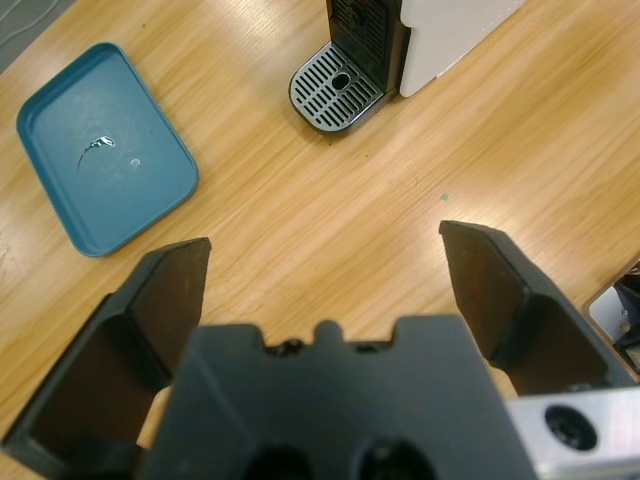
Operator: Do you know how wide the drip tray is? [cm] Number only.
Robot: 8.3
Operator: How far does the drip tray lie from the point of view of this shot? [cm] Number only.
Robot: 30.5
